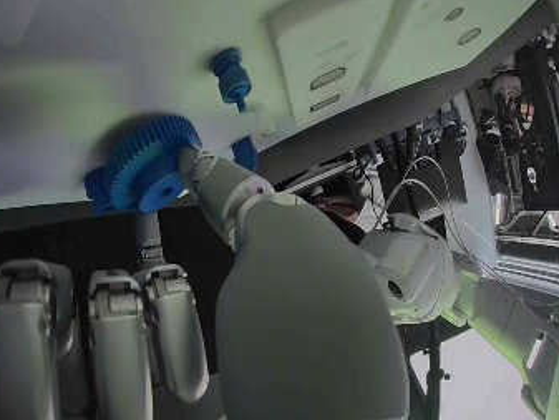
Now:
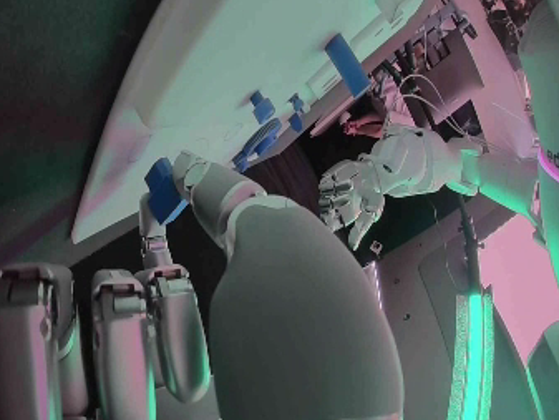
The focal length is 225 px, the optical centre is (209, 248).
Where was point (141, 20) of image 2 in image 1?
out of view
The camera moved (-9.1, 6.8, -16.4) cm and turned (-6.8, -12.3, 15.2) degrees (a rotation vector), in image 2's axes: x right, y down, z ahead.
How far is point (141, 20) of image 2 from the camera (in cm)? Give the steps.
Match in image 1: out of view, so can't triangulate
Depth ≈ 6.5 cm
